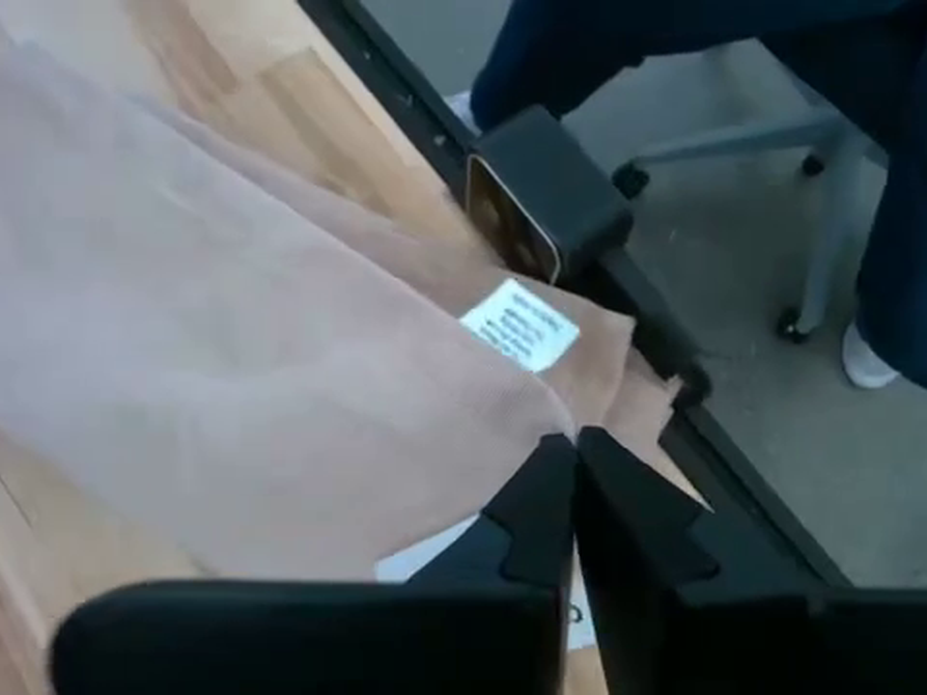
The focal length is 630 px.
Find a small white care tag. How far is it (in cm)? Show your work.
Pixel: (514, 321)
Opposite edges: (486, 300), (561, 355)
Apparent span = sqrt((561 - 486)^2 + (355 - 300)^2) = 93 px
Physical span: about 3.1 cm
Depth = focal length * physical span / apparent span = 630 * 3.1 / 93 = 21.0 cm
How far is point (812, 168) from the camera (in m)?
1.120
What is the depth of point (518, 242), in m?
0.184
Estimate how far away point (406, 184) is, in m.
0.228
